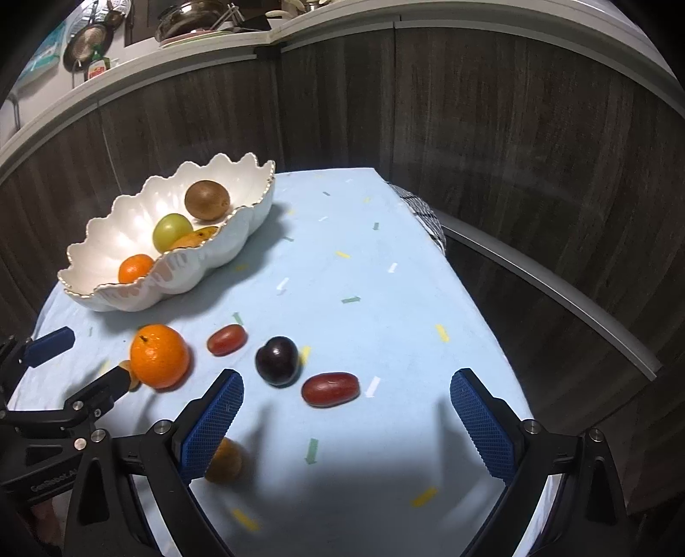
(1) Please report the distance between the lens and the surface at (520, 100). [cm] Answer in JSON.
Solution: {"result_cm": 19.8}
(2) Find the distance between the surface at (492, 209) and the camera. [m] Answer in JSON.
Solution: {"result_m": 0.322}
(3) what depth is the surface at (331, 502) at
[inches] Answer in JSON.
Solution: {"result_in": 4.1}
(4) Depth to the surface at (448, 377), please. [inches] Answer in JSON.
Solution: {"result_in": 5.9}
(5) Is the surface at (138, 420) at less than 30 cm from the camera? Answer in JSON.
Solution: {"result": true}
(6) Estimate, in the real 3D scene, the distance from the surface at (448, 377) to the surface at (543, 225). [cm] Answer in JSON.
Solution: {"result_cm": 27.4}
